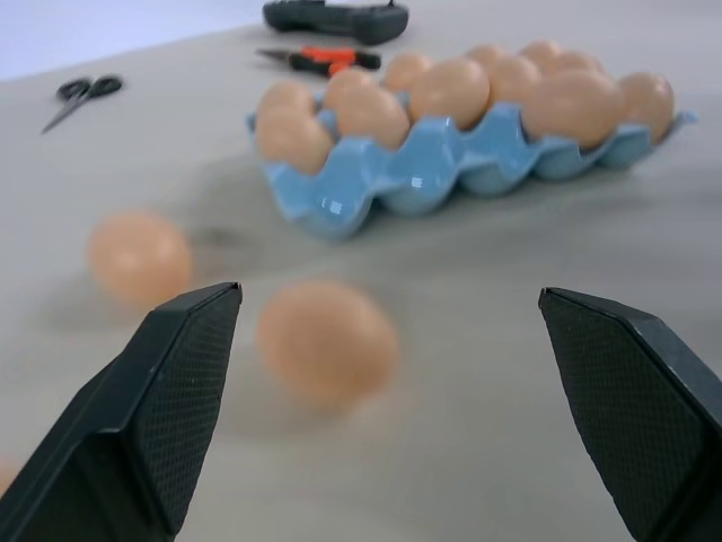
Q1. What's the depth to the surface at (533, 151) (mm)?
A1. Around 228mm.

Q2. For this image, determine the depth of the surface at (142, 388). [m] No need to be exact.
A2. The camera is 0.06m from the surface at (142, 388).

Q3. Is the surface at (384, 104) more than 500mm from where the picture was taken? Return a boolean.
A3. false

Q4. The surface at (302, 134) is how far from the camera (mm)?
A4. The camera is 243mm from the surface at (302, 134).

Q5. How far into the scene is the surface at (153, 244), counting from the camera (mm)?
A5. 186mm or so.

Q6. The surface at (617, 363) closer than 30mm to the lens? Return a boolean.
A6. false

